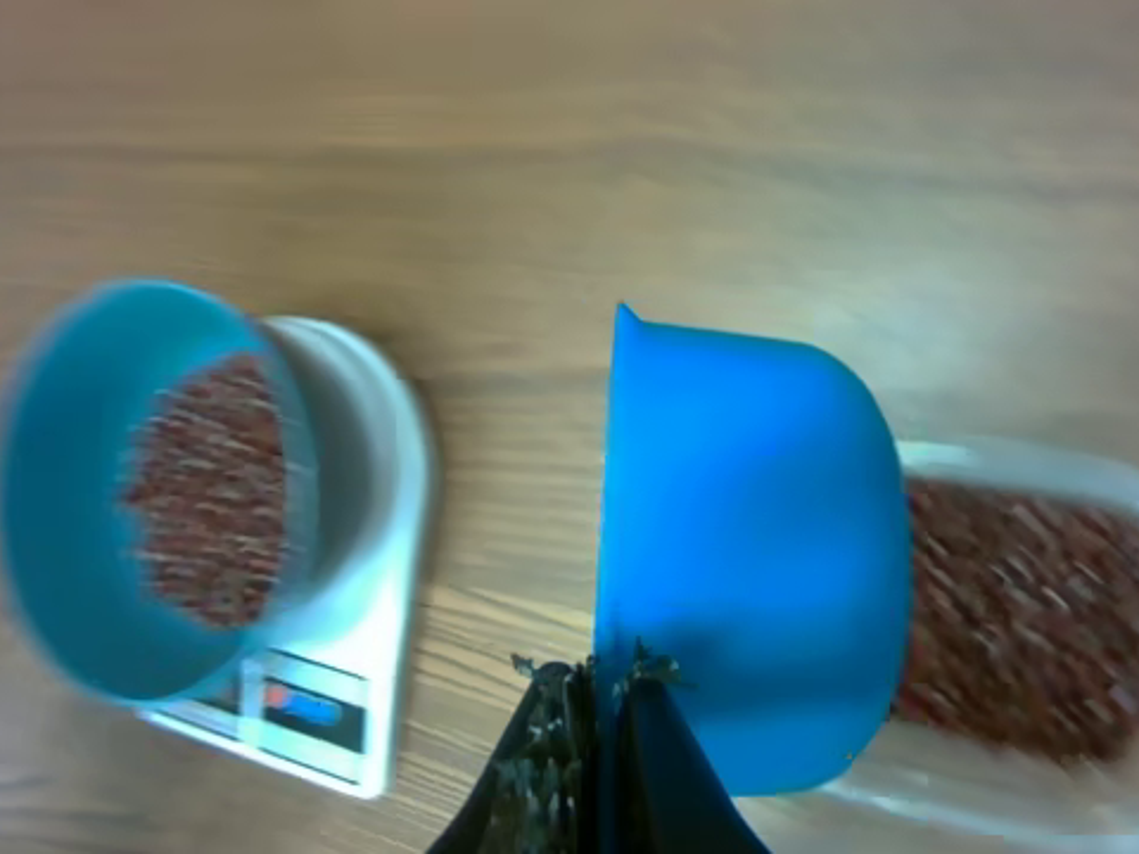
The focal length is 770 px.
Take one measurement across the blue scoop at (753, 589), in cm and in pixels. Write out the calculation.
Physical size: about 6.5 cm
Endpoints: (742, 794), (768, 339)
Size in pixels = sqrt((768 - 742)^2 + (794 - 339)^2) = 456 px
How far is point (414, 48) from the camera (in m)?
0.394
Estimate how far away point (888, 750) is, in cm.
27.7
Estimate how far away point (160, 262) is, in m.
0.438
